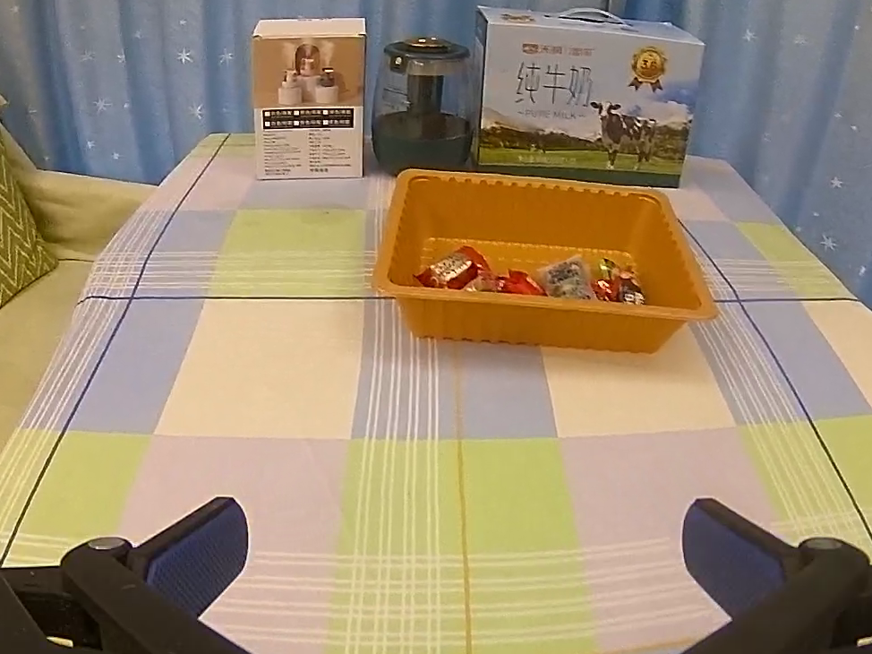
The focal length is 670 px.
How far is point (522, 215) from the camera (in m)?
0.667
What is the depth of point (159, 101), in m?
1.187
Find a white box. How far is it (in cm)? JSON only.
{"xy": [306, 63], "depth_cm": 71.3}
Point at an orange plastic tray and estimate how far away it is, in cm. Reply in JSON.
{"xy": [525, 225], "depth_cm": 67.1}
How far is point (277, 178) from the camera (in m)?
0.788
